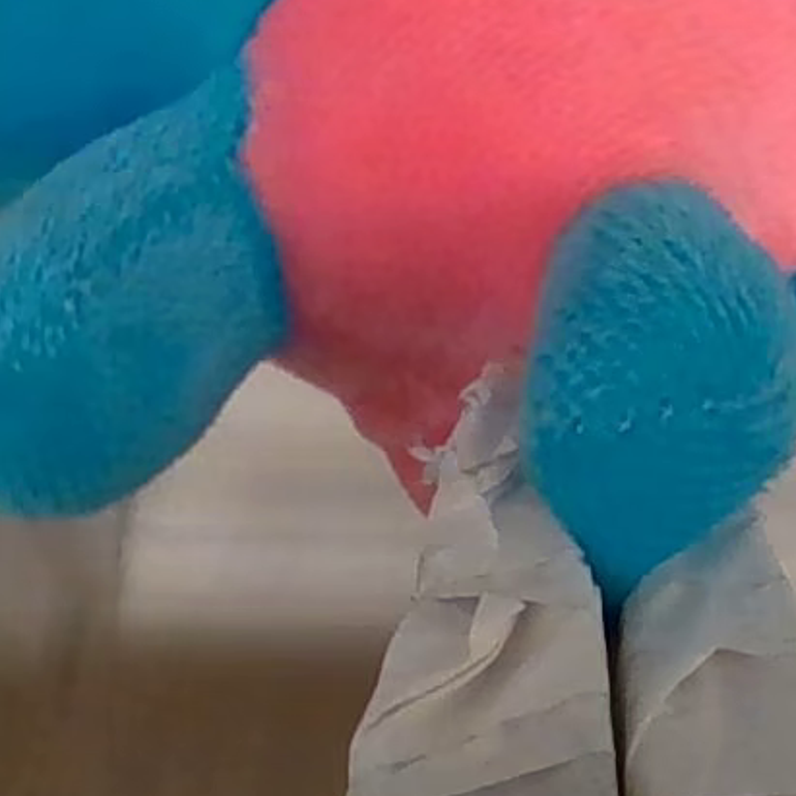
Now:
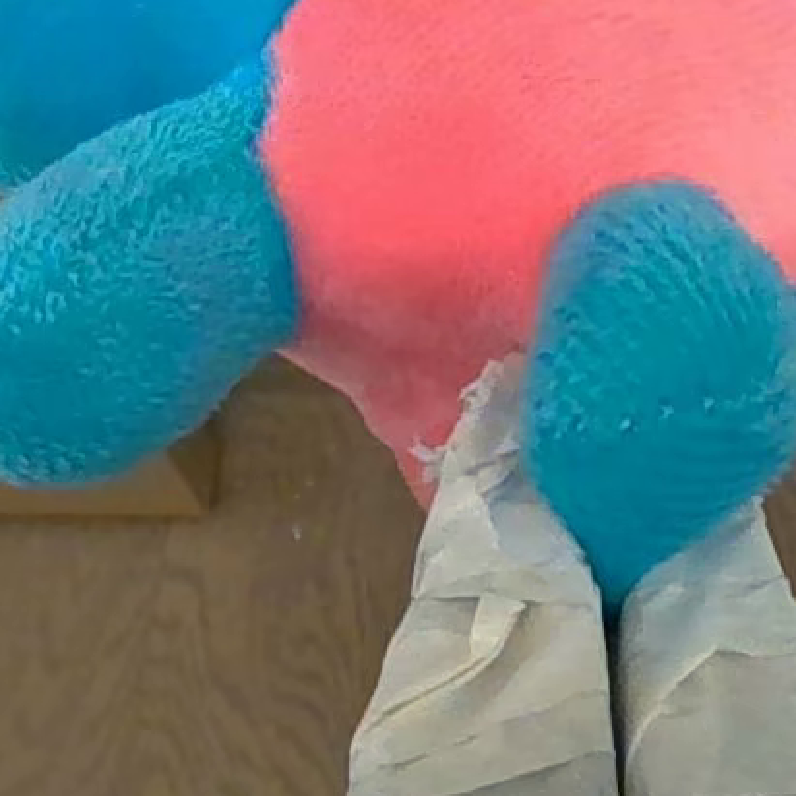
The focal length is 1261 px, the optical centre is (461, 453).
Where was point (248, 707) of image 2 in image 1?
out of view
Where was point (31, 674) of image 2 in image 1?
out of view
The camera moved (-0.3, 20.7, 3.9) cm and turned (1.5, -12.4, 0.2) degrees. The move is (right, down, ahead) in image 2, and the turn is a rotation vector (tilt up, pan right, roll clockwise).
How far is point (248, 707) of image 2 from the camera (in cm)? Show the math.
Match in image 1: out of view, so can't triangulate
Depth ≈ 70.3 cm
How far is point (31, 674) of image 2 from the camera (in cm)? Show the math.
Match in image 1: out of view, so can't triangulate
Depth ≈ 71.8 cm
